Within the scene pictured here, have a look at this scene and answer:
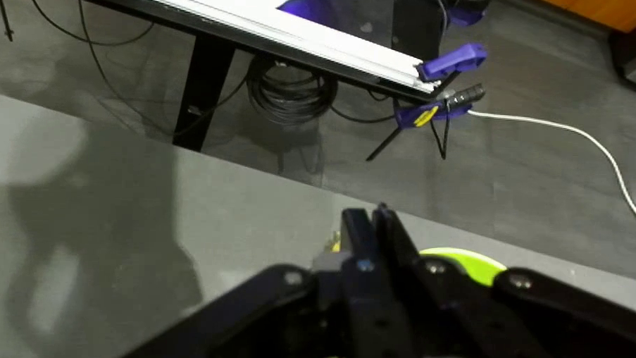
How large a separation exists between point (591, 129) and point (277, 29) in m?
1.859

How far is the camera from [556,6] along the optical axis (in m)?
2.238

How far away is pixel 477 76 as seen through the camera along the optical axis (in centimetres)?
200.7

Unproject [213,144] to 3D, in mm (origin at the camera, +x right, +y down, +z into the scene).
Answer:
(-304, -101, 1486)

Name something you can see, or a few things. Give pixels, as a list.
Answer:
- green bowl [465,264]

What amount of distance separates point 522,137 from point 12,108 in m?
1.827

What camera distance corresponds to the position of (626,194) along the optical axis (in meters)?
2.013

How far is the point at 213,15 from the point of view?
23.48 inches

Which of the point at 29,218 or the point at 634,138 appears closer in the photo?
the point at 29,218

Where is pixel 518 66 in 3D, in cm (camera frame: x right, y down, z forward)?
(78.4, -44.1, 210.9)

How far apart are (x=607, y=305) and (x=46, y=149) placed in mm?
405

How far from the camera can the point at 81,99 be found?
4.567ft

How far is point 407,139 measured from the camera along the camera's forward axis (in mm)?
1746

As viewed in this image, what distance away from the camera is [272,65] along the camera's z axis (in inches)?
30.17

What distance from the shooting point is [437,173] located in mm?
1737

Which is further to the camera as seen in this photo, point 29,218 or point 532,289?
point 29,218

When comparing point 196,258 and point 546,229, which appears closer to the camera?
point 196,258

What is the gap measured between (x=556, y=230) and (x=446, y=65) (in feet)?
4.579
